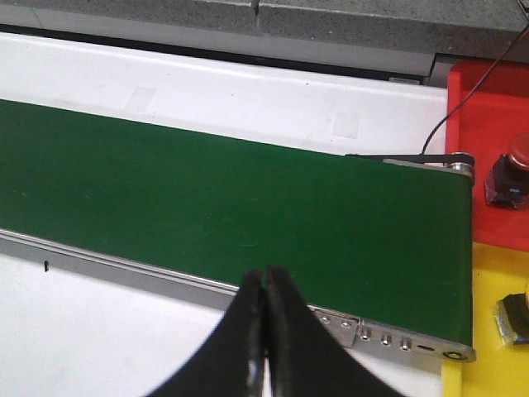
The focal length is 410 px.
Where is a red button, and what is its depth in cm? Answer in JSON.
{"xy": [518, 145], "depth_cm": 36.8}
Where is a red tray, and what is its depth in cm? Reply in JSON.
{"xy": [480, 130], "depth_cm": 47.9}
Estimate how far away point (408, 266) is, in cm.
31.9
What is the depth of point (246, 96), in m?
0.54
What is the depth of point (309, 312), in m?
0.09
